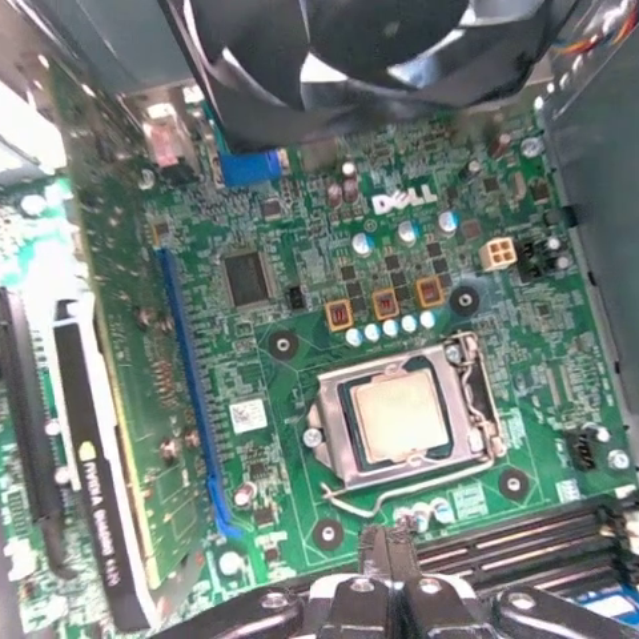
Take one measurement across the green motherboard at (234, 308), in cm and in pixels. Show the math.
Physical span: about 21.7 cm
Edge pixels: (39, 365), (563, 213)
Span in pixels = sqrt((563 - 39)^2 + (365 - 213)^2) = 546 px
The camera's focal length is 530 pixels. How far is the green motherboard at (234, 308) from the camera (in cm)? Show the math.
Distance from the camera = focal length * physical span / span in pixels = 530 * 21.7 / 546 = 21.1 cm
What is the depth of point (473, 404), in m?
0.21
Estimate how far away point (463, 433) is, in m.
0.21
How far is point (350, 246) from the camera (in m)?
0.21
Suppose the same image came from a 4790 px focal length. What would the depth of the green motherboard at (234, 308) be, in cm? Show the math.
Distance from the camera = focal length * physical span / span in pixels = 4790 * 21.7 / 546 = 190.4 cm
